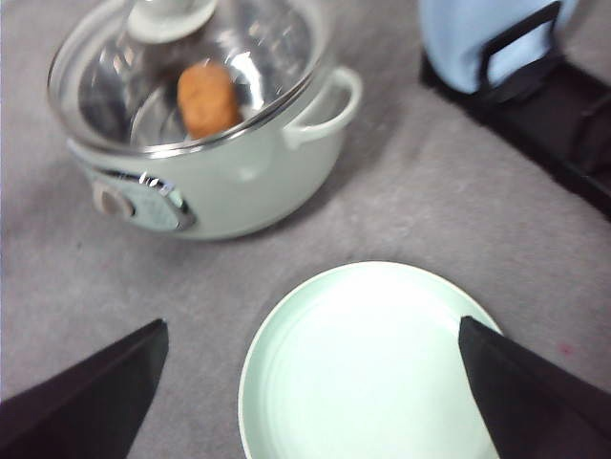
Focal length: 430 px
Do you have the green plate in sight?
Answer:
Yes.
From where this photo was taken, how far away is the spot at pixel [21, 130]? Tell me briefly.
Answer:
It's roughly 551 mm from the lens.
